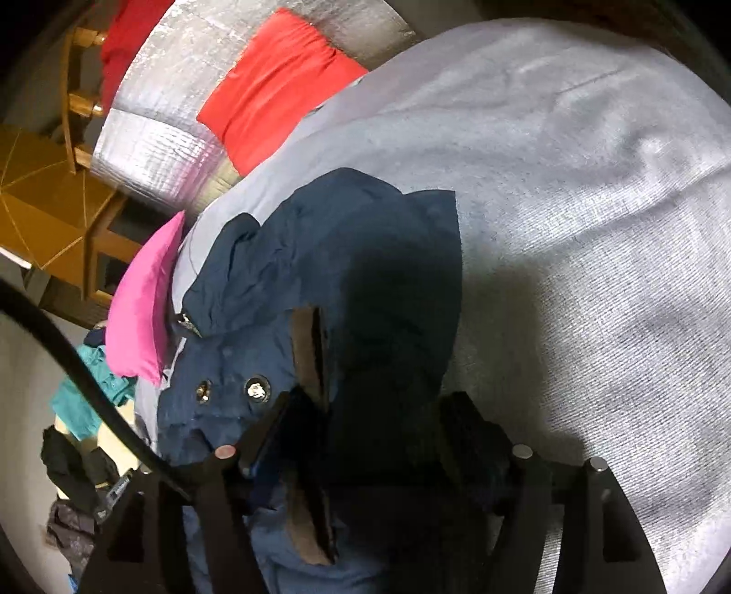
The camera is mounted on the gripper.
What depth would a depth sensor at the camera report for the spot at pixel (397, 368)? [centimeters] Number only. 10.9
Tell me how far into the scene the spot at pixel (342, 278) sits, measured from the camera. [centimeters] Number only. 13.0
Give me the depth of the spot at pixel (485, 452). [centimeters] Number only. 6.9
